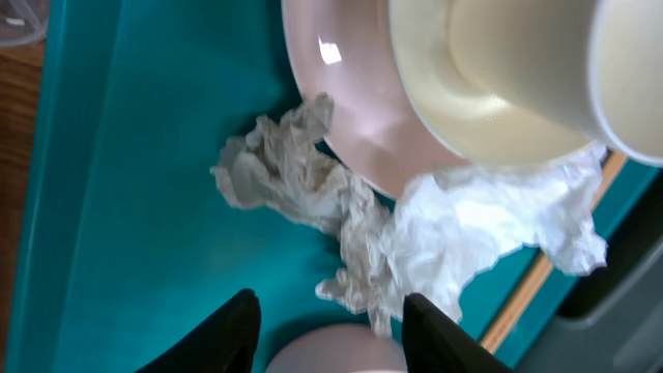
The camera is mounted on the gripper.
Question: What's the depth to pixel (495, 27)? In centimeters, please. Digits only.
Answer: 10.7

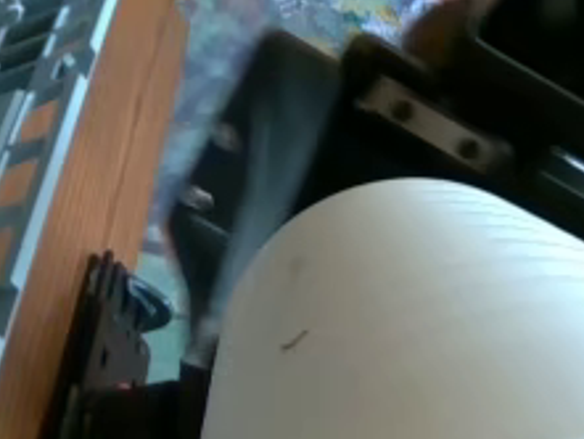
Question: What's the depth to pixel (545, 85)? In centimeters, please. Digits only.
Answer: 20.7

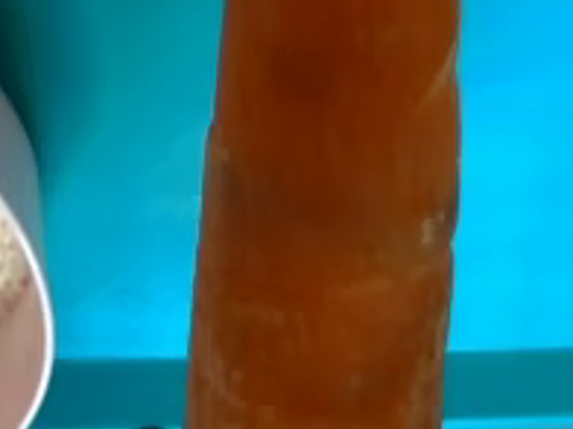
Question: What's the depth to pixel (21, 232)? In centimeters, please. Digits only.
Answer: 16.4

